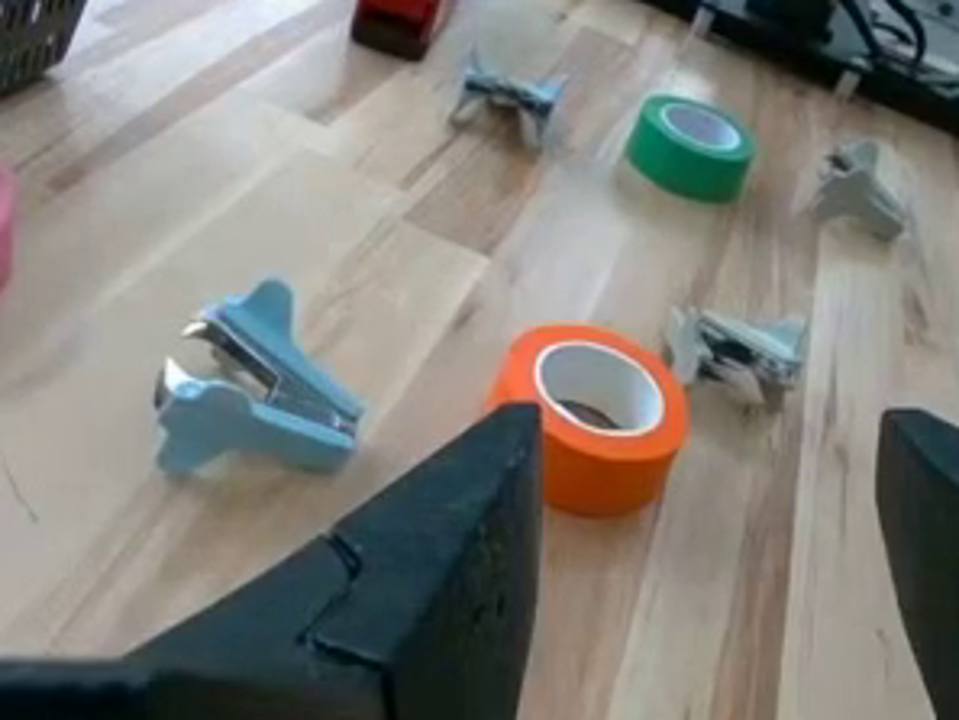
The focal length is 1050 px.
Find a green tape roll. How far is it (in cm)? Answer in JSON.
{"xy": [689, 140], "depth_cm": 51.1}
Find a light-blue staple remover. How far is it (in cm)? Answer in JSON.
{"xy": [272, 408], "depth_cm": 28.6}
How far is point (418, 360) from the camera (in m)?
0.350
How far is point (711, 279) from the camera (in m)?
0.460
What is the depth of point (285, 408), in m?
0.297
